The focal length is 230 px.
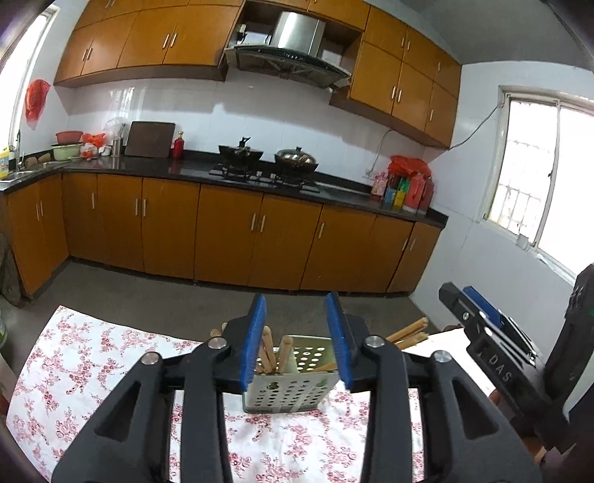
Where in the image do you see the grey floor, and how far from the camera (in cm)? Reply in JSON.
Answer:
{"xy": [149, 294], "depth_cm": 123.4}

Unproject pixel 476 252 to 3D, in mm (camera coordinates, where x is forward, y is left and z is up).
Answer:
(1362, -1379, -86)

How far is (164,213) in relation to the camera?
120.2cm

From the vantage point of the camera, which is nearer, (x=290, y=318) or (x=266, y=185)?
(x=266, y=185)

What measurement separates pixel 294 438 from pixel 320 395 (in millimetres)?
87

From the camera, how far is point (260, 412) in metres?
0.29

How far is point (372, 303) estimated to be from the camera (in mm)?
1784

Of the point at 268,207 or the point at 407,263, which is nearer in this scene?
the point at 268,207

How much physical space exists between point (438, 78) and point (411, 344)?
7.247 ft

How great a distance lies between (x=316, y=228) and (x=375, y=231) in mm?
445

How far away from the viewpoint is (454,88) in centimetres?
138.6

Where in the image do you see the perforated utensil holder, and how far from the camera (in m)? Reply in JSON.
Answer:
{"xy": [293, 386], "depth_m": 0.260}

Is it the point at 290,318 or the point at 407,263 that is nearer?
the point at 290,318

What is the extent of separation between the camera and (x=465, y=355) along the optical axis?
1.624 feet

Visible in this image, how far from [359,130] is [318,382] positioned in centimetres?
197.9

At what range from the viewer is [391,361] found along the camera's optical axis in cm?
6.0

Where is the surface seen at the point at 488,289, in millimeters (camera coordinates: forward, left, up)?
(1203, -1395, -351)

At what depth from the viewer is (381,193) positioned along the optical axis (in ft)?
6.39

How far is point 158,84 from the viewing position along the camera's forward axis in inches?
50.00

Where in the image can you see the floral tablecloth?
(93, 364)
